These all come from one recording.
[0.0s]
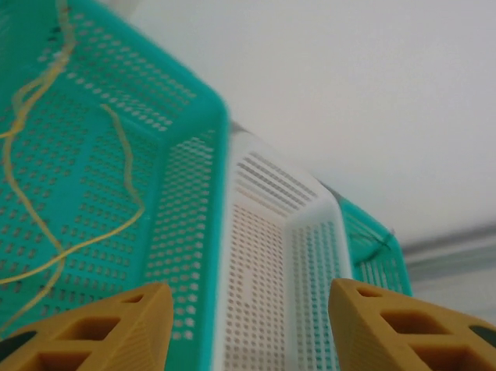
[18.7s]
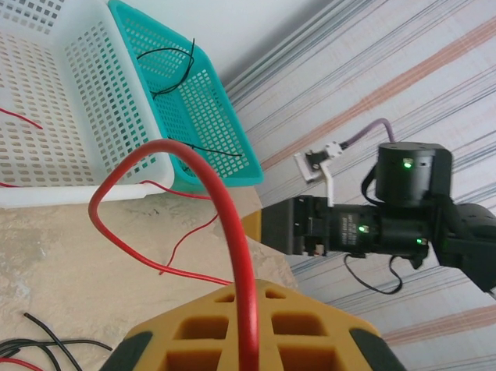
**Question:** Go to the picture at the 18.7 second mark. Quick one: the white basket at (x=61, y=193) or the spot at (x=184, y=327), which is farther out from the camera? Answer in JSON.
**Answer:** {"estimate": "white basket at (x=61, y=193)"}

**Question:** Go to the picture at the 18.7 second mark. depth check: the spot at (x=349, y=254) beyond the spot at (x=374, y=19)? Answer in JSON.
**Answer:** {"estimate": false}

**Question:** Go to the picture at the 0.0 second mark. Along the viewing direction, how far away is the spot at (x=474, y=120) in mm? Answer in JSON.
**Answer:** {"estimate_mm": 510}

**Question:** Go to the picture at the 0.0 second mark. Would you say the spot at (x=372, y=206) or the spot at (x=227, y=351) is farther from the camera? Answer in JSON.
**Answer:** {"estimate": "spot at (x=372, y=206)"}

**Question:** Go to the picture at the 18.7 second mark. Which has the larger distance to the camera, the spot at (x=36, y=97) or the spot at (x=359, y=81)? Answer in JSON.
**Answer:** {"estimate": "spot at (x=359, y=81)"}

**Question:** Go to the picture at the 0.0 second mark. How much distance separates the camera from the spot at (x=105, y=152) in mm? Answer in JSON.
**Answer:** {"estimate_mm": 369}

